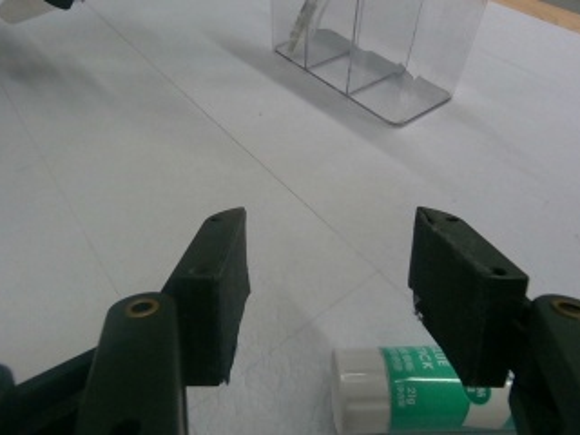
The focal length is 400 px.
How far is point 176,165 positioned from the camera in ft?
0.697

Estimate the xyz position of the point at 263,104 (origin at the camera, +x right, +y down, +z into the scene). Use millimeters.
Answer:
(-17, -72, 250)

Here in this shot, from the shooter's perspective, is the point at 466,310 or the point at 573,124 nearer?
the point at 466,310

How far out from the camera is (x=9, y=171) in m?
0.210

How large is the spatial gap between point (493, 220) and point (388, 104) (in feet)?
0.292

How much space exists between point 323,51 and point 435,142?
3.62 inches

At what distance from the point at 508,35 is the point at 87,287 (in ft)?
1.148

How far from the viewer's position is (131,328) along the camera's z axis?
0.063 m

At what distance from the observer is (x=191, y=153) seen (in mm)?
220

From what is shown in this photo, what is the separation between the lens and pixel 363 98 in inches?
9.62

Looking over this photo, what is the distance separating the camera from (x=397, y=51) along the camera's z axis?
20.5 cm

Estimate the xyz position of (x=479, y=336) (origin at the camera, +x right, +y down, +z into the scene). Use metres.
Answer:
(0.035, 0.022, 0.072)

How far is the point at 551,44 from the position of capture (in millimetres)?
307

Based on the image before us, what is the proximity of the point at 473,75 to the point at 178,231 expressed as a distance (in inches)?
9.03

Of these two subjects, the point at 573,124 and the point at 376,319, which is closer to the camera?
the point at 376,319

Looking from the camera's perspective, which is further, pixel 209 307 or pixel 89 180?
pixel 89 180

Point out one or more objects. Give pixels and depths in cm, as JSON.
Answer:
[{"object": "glue stick", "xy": [414, 388], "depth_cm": 11.4}]

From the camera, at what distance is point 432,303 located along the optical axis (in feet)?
0.288
